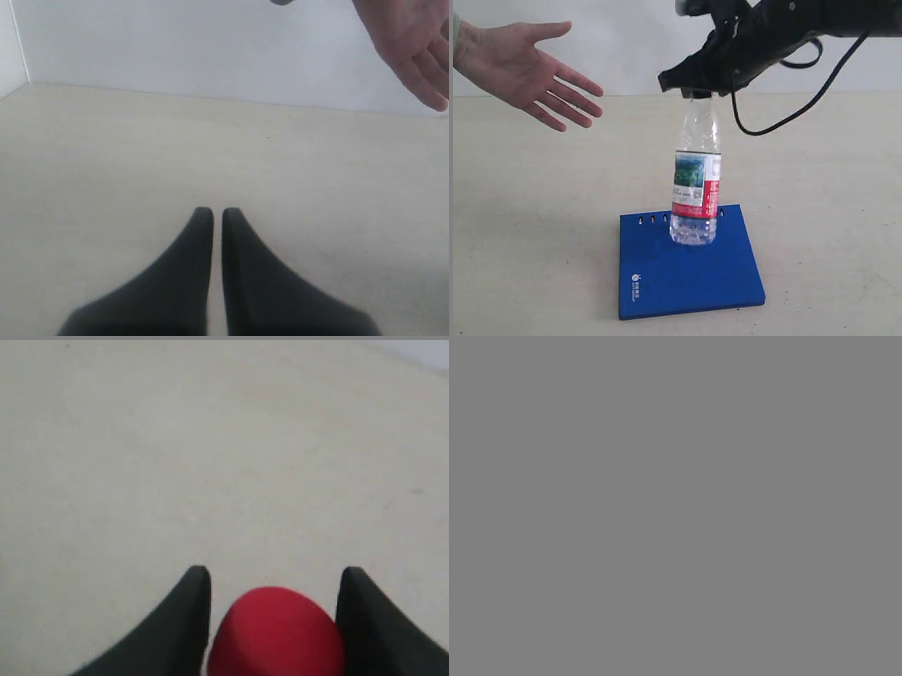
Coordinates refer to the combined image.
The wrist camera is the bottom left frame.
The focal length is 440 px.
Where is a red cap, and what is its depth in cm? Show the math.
Position in the image: (275, 647)
Endpoints: (210, 650), (343, 650)
Size in pixels = 343 − 210 = 133 px
True size ≈ 3.1 cm
Depth = focal length × true size ÷ size in pixels = 440 × 3.1 ÷ 133 = 10.3 cm
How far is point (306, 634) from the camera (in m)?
0.10
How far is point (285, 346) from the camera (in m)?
0.41
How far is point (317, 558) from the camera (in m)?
0.33
